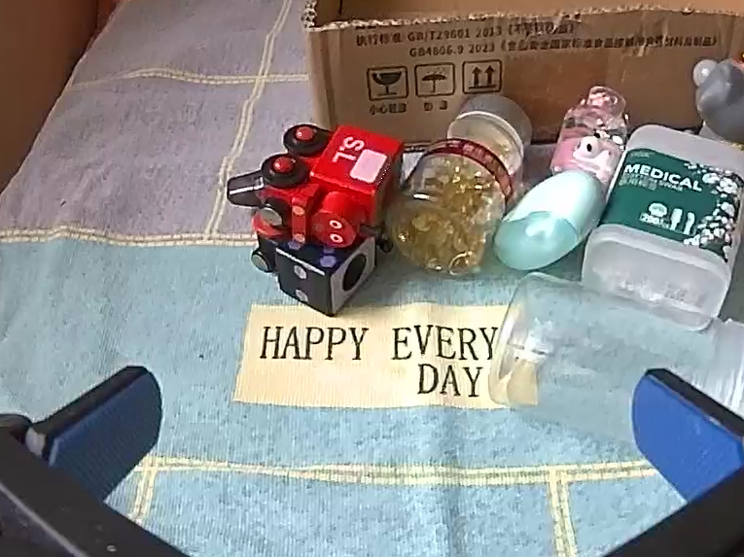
Query: Facing the camera, which way do I nudge the capsule jar so it gets nearer the pink vial, my right or left?
Result: left
Query: I want a half-size crop that excludes the part of the white medical box near (670, 222). Which half do I discard, left or right?
Result: right
Query: If a printed copy of the photo were rotated by 180 degrees once, where would the pink vial be, left or right?
Result: left
Query: To keep a tool well away from the capsule jar, on which side of the red toy train should it wait, left or right in the image?
Result: left
